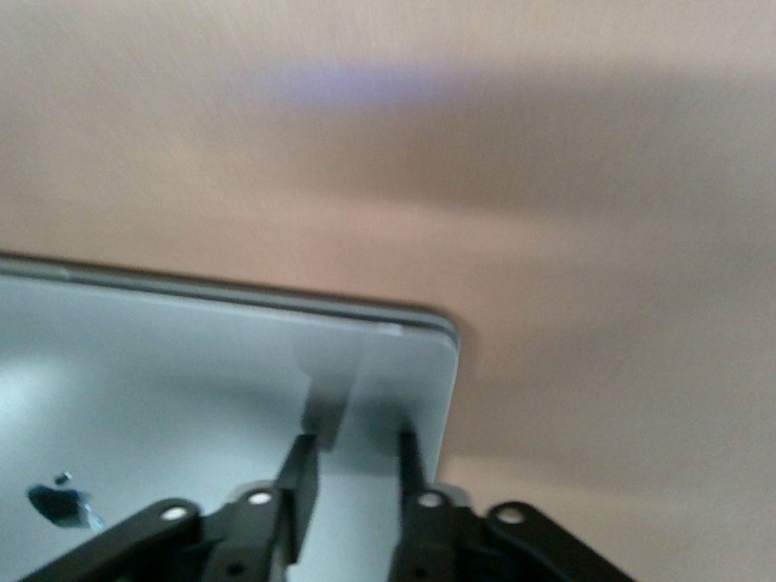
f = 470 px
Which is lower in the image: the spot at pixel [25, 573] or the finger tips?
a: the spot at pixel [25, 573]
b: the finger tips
a
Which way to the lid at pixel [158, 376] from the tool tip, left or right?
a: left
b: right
a
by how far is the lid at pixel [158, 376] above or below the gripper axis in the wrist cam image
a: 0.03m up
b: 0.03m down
a
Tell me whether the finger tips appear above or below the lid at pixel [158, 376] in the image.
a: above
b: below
b
